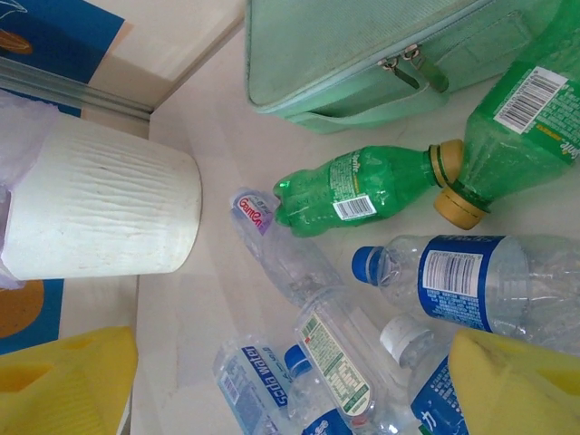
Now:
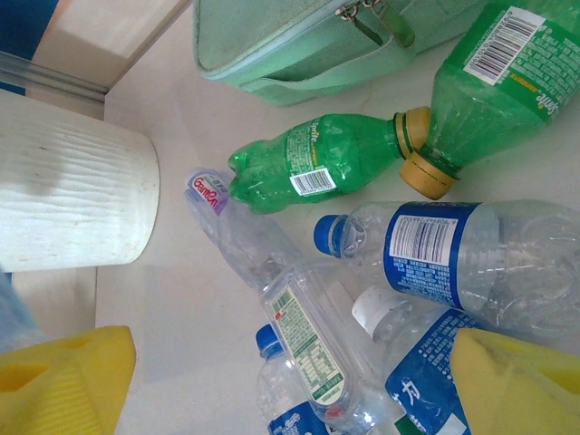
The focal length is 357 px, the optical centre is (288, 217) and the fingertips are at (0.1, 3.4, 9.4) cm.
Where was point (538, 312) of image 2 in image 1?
[563, 338]
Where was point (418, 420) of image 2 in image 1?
out of view
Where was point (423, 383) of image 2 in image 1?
[445, 405]
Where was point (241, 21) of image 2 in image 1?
[290, 63]
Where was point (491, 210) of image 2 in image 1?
[516, 244]
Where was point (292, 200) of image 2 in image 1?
[333, 224]
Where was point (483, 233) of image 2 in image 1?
[508, 267]
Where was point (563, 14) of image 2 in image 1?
out of view
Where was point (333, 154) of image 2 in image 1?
[373, 183]
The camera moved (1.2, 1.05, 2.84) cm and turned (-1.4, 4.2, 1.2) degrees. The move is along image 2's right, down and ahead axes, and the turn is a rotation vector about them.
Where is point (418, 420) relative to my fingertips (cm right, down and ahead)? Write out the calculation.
Match in image 1: out of view, so can't triangulate
Depth by eye: about 17.2 cm
Right of the camera = (x - centre x) * depth / focal length = (418 - 288) * 17.2 / 357 = 6.3 cm
Down from the camera = (y - centre y) * depth / focal length = (420 - 217) * 17.2 / 357 = 9.8 cm
From the fingertips = (right, down, depth) - fingertips = (6.3, 9.8, 17.2) - (0.1, 3.4, 9.4) = (6.2, 6.4, 7.8) cm
Between the fingers? no
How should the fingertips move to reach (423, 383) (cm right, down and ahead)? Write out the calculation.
Match in image 1: (445, 405)
Lens distortion: small
Corrected for the turn = (445, 405) rotated by (1.4, -4.2, -1.2) degrees = (417, 386)
Shift in x = 417 - 423 = -6 px, too small to triangulate
Depth by eye: about 17.0 cm
Right of the camera = (x - centre x) * depth / focal length = (423 - 288) * 17.0 / 357 = 6.4 cm
Down from the camera = (y - centre y) * depth / focal length = (383 - 217) * 17.0 / 357 = 7.9 cm
From the fingertips = (right, down, depth) - fingertips = (6.4, 7.9, 17.0) - (0.1, 3.4, 9.4) = (6.3, 4.5, 7.6) cm
Between the fingers? no
